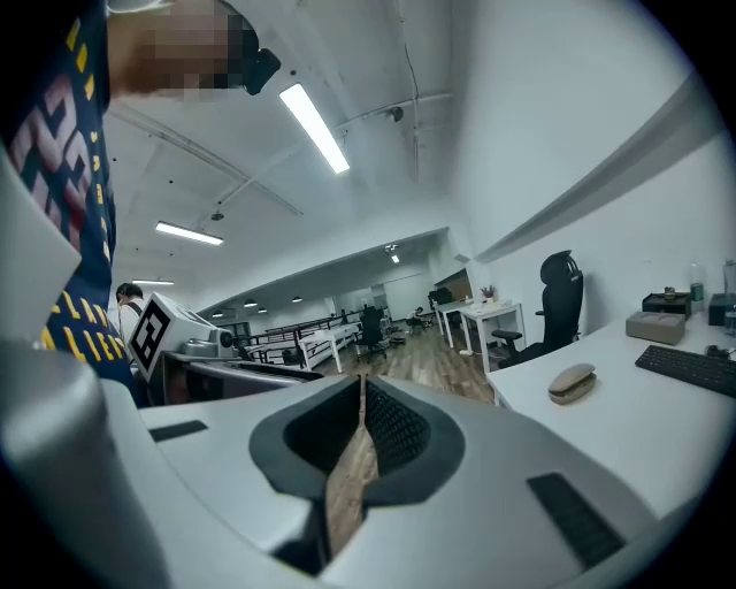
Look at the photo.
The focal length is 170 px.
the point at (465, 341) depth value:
3.14 meters
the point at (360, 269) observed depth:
4.51 meters
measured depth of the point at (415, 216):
2.98 meters
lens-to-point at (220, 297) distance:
3.92 meters
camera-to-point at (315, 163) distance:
2.21 meters
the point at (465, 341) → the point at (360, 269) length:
2.96 meters
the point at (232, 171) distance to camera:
1.80 meters
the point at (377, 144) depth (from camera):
2.03 meters
